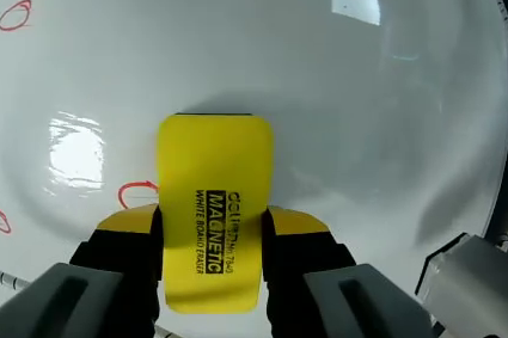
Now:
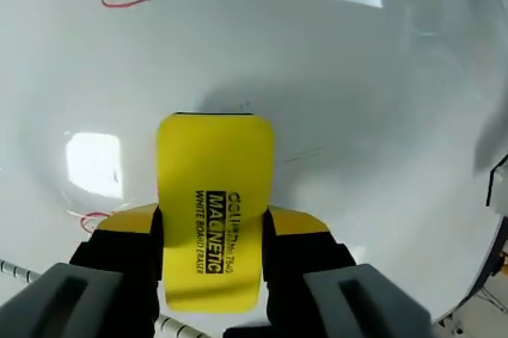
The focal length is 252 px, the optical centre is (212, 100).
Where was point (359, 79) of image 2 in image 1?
hidden
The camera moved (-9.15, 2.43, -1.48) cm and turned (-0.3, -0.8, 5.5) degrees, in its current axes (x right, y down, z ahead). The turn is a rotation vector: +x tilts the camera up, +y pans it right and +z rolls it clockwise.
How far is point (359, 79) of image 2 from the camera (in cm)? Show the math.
In image 1: hidden, so can't triangulate
Depth by eye ≈ 14.8 cm
